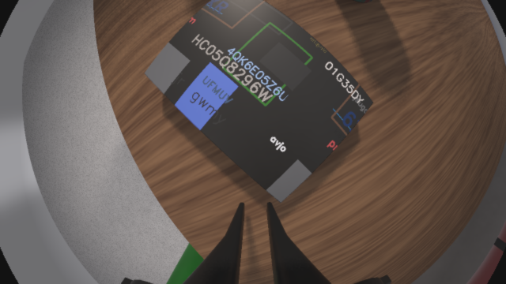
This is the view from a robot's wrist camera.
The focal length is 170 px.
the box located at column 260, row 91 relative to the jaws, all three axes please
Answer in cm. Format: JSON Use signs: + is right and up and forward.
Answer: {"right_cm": 0.3, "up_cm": 9.7, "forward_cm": -0.8}
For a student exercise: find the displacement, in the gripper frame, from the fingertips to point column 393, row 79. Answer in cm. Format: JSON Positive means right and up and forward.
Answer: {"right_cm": 15.6, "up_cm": 12.7, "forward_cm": 2.1}
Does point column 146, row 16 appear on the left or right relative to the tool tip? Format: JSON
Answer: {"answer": "left"}
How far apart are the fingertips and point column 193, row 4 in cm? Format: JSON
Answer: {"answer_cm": 22.1}
